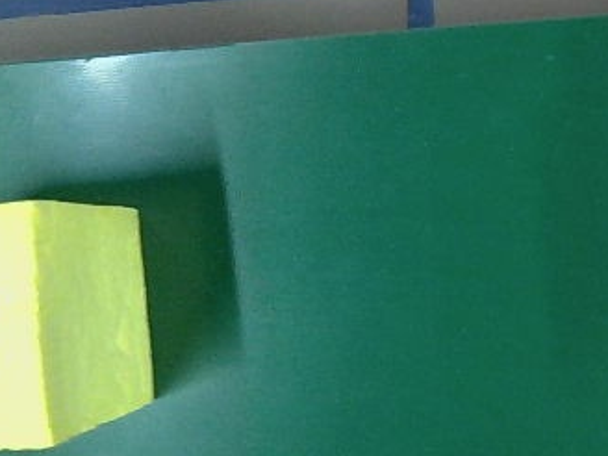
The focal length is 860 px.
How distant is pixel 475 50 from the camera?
24.1 centimetres

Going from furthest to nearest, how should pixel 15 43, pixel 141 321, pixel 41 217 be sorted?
pixel 15 43
pixel 141 321
pixel 41 217

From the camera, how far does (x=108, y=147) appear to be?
0.270 m

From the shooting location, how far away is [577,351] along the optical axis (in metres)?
0.235

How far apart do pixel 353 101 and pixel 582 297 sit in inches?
3.41

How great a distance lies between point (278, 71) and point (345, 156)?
32 mm

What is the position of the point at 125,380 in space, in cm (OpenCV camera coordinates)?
(-5.2, 4.5, 25.3)

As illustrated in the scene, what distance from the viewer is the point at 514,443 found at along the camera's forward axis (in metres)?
0.240

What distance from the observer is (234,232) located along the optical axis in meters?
0.261

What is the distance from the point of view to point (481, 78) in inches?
9.47

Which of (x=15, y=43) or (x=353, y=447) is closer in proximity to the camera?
(x=353, y=447)

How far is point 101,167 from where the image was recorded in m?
0.271

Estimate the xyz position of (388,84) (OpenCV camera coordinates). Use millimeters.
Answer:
(24, -41, 247)

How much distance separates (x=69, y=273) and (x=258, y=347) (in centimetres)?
5.9

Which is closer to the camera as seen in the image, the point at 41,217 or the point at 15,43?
the point at 41,217

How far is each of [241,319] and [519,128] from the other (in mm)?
99

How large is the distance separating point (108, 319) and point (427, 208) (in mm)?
97

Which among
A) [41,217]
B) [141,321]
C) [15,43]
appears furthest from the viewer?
[15,43]

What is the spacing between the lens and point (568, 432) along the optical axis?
0.236 metres

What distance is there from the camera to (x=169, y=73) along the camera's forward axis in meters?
0.264

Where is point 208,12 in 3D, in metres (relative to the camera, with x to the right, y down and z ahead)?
(-0.036, -0.083, 0.335)

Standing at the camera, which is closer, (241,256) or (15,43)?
(241,256)
